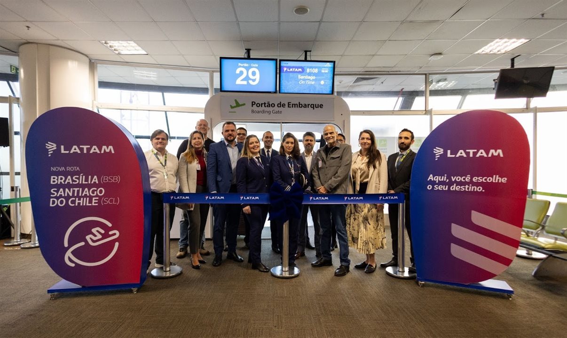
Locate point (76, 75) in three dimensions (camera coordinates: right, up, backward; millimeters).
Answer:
(-4166, 1877, -5223)

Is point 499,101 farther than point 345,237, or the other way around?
point 499,101

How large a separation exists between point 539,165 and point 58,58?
10.9 metres

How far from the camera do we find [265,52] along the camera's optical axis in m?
5.39

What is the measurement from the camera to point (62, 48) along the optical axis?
16.5 feet

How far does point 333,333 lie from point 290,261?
120cm

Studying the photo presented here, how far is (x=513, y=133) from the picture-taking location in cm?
231

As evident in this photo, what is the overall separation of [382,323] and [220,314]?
1291mm

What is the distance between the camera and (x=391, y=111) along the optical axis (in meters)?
6.28

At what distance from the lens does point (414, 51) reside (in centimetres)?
523

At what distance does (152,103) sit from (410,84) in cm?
630

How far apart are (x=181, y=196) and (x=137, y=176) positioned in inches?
20.2

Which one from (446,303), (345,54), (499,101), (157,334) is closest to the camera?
(157,334)

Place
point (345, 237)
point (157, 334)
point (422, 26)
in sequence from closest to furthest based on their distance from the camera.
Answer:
point (157, 334)
point (345, 237)
point (422, 26)

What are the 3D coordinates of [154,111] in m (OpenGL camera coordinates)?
(-2.91, 1.31, -5.87)

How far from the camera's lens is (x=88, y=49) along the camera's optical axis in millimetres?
5160

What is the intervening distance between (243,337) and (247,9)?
13.5ft

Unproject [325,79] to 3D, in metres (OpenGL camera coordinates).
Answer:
(0.80, 1.72, -4.96)

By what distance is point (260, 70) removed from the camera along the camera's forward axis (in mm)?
4879

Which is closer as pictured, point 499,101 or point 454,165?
point 454,165

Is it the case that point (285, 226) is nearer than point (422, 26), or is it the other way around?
point (285, 226)

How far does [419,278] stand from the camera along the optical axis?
8.79 feet

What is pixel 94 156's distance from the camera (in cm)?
239
